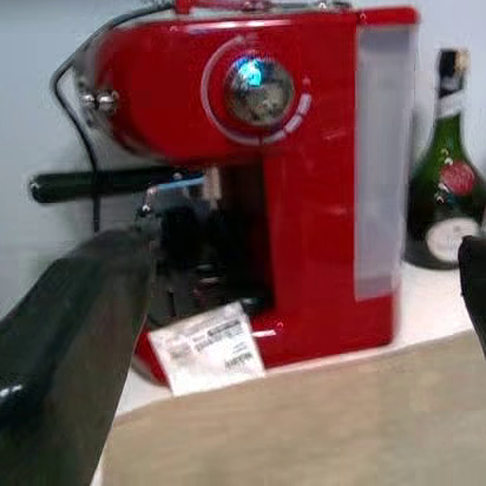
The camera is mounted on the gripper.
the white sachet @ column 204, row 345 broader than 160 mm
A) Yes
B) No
B)
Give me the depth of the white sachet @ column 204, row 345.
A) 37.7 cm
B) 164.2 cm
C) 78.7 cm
A)
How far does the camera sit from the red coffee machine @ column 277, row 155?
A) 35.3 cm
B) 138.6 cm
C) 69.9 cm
A)
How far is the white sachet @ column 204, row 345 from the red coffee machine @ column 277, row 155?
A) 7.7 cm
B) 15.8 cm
B)
